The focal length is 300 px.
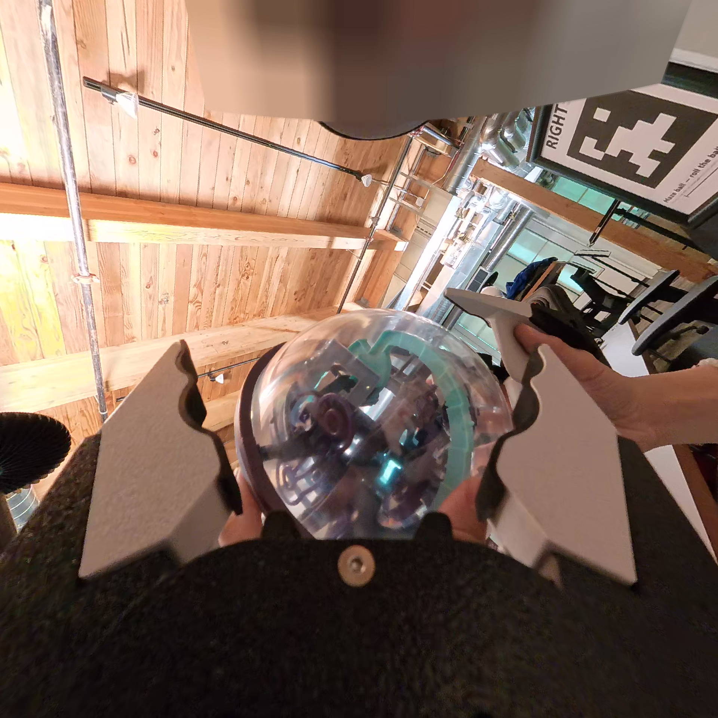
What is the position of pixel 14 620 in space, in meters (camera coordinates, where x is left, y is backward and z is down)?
(0.054, -0.047, 0.041)

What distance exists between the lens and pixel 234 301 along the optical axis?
3.260 metres

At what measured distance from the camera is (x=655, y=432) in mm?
217

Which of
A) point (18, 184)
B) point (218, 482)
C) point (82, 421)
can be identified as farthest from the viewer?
point (82, 421)

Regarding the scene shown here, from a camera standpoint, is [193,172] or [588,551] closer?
[588,551]

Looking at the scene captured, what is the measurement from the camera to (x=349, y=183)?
11.033ft

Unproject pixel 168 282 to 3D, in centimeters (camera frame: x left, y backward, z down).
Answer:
(164.3, -260.3, -66.4)

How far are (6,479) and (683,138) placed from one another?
5.853ft

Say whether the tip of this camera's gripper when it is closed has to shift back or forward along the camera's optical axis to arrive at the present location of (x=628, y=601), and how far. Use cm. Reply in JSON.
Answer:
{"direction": "back", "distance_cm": 10.3}

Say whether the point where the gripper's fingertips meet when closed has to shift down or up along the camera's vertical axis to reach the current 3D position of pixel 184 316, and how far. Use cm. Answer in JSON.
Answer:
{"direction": "up", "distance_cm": 39.5}

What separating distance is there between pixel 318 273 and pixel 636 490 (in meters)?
4.105

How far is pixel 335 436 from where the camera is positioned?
0.452 feet

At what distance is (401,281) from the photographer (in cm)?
411.3

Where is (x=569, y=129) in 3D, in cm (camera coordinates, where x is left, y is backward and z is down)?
(-34.7, -49.7, -37.8)

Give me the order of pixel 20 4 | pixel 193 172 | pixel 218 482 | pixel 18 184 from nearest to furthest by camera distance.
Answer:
1. pixel 218 482
2. pixel 20 4
3. pixel 18 184
4. pixel 193 172

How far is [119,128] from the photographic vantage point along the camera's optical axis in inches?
70.55

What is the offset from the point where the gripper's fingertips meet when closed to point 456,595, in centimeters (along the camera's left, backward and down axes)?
(-1.5, 10.6, 5.1)

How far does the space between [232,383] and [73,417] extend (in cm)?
163.1

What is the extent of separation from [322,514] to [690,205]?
0.716m

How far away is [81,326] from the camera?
2338 millimetres

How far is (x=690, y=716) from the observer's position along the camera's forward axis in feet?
0.129

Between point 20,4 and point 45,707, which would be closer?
point 45,707

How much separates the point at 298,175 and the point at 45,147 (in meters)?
1.748

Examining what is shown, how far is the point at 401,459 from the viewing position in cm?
13.5

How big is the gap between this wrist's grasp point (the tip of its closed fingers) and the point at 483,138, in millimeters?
3811

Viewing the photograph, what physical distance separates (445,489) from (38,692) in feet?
0.399

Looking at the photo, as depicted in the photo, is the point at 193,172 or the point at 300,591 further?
the point at 193,172
